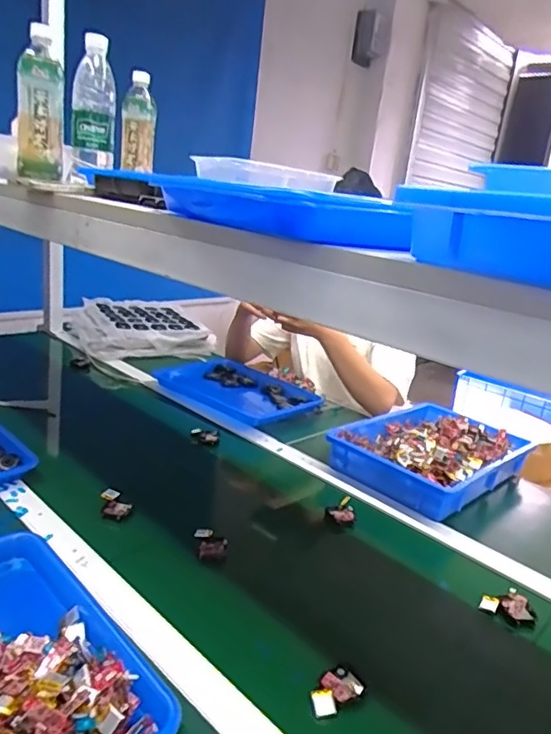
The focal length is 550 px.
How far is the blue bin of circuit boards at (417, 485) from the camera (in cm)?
99.4
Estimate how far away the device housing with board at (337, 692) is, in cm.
53.4
